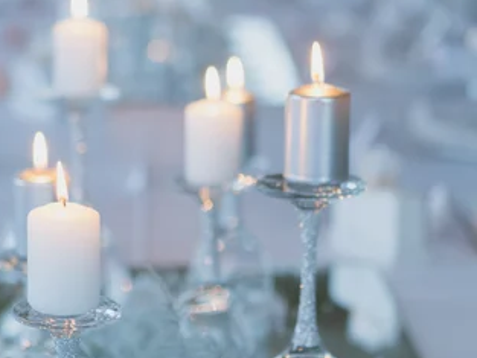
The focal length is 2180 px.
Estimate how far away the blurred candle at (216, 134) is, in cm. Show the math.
Endpoints: (212, 66), (212, 187)
Physical span ≈ 9.3 cm
Span in the image = 187 − 66 = 121 px
Distance from the camera = focal length × physical span ÷ span in the image = 2180 × 9.3 ÷ 121 = 167.6 cm
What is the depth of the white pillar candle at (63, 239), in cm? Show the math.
Endpoints: (60, 161), (59, 317)
Physical span ≈ 9.4 cm
Span in the image = √((60 − 59)² + (317 − 161)²) = 156 px
Distance from the camera = focal length × physical span ÷ span in the image = 2180 × 9.4 ÷ 156 = 131.4 cm
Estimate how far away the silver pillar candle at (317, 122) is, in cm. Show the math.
Endpoints: (318, 43), (316, 185)
Physical span ≈ 9.4 cm
Span in the image = √((318 − 316)² + (185 − 43)²) = 142 px
Distance from the camera = focal length × physical span ÷ span in the image = 2180 × 9.4 ÷ 142 = 144.3 cm
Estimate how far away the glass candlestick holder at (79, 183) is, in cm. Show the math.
Endpoints: (72, 99), (112, 301)
Physical span ≈ 17.6 cm
Span in the image = √((112 − 72)² + (301 − 99)²) = 206 px
Distance from the camera = focal length × physical span ÷ span in the image = 2180 × 17.6 ÷ 206 = 186.3 cm
